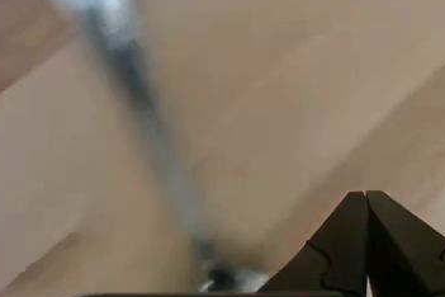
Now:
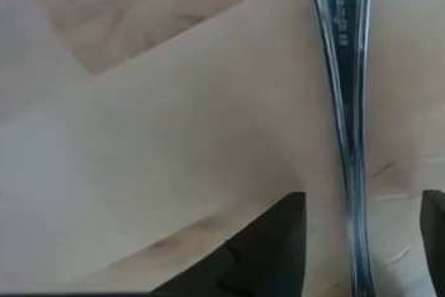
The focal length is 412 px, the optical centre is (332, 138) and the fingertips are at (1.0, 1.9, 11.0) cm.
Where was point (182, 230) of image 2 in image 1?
[46, 255]
